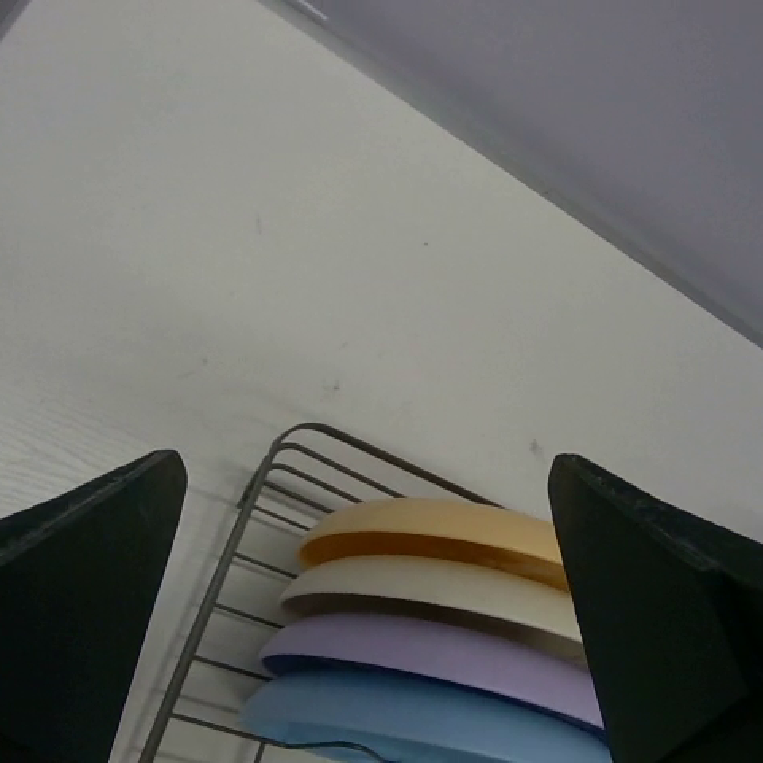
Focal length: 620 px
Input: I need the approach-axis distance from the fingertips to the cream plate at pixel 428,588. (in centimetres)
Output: 1.7 centimetres
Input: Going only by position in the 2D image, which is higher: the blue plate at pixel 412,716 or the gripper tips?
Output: The gripper tips
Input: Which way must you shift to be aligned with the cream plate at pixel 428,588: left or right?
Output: Right
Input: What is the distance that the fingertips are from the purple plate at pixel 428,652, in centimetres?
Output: 12.9 centimetres
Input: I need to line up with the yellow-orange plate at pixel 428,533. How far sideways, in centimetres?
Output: Right 2.2 centimetres
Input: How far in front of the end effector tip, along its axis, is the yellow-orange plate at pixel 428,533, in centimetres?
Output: 4.0 centimetres
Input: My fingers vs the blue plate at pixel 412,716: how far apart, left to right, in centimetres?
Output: Right 1.4 centimetres
